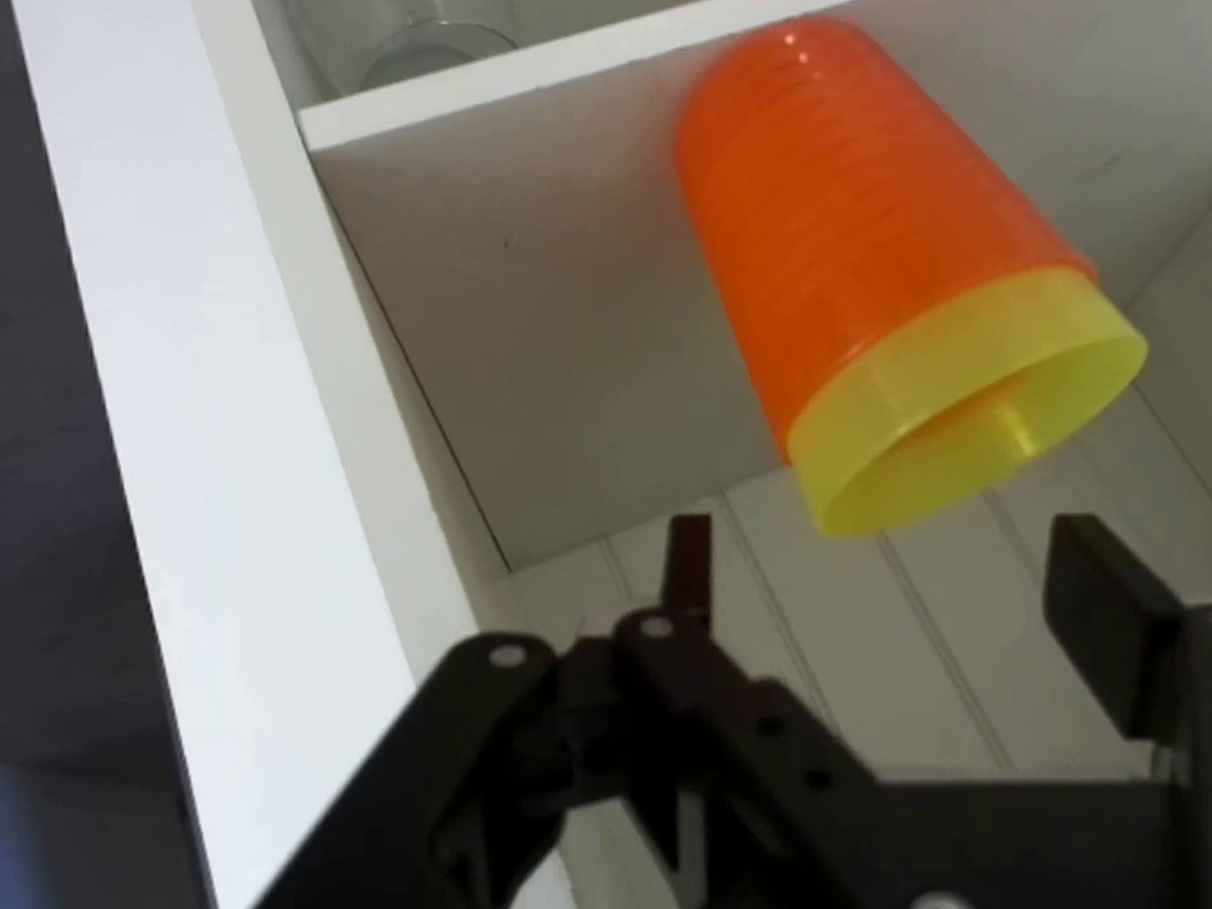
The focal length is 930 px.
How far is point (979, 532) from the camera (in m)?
0.461
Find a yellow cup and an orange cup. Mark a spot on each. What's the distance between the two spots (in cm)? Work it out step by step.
Yellow cup: pixel (910, 410), depth ≈ 16.6 cm
Orange cup: pixel (866, 215), depth ≈ 18.0 cm
Gap in the image plane ≈ 3.9 cm
Depth gap = 18.0 - 16.6 = 1.4 cm
Distance = √(gap in the image plane² + depth gap²) = √(3.9² + 1.4²) = 4.1 cm
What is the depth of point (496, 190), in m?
0.218
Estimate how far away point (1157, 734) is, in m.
0.129
